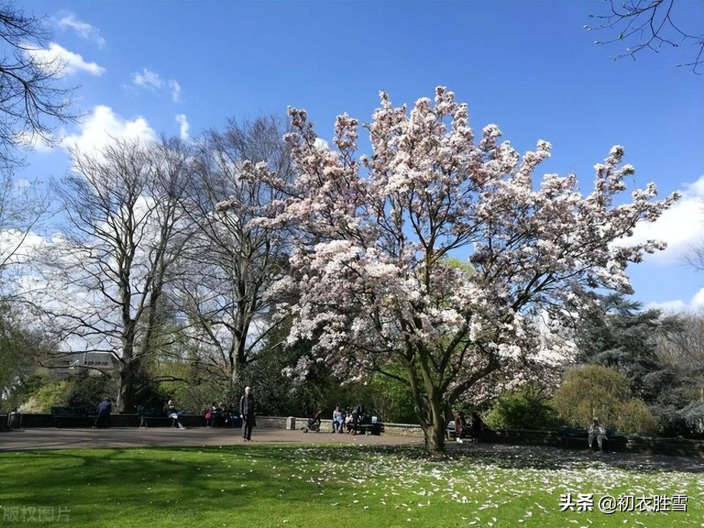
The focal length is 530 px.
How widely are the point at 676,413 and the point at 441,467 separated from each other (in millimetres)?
22557

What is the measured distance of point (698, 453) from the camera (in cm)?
1705

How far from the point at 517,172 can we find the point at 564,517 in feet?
30.2

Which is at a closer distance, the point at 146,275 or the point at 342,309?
the point at 342,309

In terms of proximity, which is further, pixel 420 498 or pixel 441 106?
pixel 441 106

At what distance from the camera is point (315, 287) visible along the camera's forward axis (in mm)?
13555

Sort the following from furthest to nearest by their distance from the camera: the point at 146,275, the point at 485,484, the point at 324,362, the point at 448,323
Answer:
the point at 146,275, the point at 324,362, the point at 448,323, the point at 485,484

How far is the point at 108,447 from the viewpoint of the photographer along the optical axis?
12.8 metres

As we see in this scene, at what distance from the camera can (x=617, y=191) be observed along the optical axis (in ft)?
44.0

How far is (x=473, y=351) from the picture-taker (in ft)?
52.5

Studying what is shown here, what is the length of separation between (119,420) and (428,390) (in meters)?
14.5

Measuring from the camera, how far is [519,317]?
475 inches

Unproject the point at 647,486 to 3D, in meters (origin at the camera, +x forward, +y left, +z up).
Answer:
(9.84, -5.46, -4.11)

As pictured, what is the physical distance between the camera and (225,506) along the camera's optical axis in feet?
23.7

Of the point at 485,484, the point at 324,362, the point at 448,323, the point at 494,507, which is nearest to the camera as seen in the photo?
the point at 494,507

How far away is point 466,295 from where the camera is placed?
12.0m

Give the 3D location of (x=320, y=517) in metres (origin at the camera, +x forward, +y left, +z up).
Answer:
(6.82, 0.40, -3.24)

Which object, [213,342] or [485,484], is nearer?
[485,484]

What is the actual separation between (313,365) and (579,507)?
30.8ft

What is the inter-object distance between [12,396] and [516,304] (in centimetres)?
2636

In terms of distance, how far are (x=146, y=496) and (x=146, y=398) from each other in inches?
928

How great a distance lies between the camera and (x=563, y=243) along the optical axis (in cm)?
1318

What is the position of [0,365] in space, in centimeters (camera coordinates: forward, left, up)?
(1814, 1196, -345)
